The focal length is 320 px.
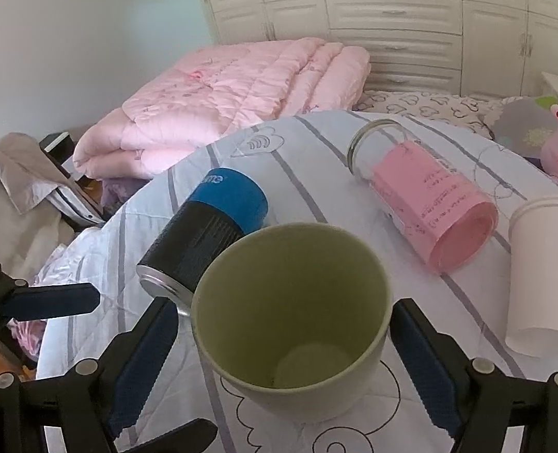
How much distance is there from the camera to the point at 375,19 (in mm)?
1448

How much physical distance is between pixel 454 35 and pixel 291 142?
5.342 ft

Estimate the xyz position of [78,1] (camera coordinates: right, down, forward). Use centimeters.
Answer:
(-153.5, -169.9, 159.8)

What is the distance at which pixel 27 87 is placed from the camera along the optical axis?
1557mm

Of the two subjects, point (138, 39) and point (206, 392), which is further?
point (138, 39)

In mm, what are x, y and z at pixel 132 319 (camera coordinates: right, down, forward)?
(-121, 77, 237)

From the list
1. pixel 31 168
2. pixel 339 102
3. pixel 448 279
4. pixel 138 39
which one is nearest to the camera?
pixel 448 279

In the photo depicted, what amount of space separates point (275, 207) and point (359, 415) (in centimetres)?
19.5

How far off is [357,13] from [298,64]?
0.776 metres

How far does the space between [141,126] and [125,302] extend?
0.815 meters

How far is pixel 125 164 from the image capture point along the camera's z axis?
0.992m

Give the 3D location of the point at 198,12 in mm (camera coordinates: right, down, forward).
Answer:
(-802, -2111, 2568)

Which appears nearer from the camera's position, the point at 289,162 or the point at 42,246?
the point at 289,162

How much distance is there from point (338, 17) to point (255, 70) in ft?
2.901

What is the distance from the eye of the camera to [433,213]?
18.9 centimetres

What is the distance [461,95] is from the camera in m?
1.542

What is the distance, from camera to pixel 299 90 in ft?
3.210

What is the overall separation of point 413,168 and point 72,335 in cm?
31.5

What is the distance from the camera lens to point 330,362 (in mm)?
181

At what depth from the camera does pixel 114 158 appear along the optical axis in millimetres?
1008

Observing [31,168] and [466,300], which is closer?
[466,300]

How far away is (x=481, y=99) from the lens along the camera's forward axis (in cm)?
149.5

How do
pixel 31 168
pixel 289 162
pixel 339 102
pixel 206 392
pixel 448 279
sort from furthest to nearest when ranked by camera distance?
pixel 339 102
pixel 31 168
pixel 289 162
pixel 448 279
pixel 206 392
